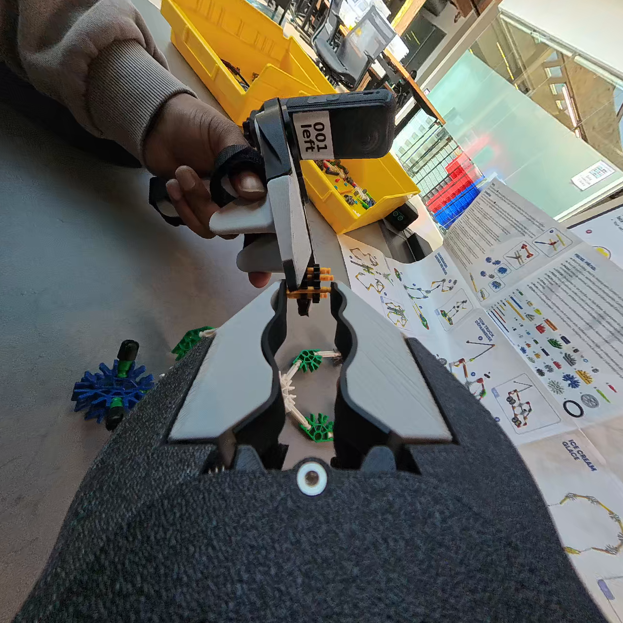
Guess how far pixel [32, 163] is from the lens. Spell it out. Two hundred four millimetres.
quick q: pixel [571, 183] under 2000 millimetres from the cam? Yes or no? No.
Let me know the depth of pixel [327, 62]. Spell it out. Two thousand seven hundred seventy-two millimetres.
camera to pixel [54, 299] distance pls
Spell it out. One hundred sixty-nine millimetres.
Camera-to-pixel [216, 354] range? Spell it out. Eighty-seven millimetres.
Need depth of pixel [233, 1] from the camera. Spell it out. Four hundred fifty-seven millimetres.
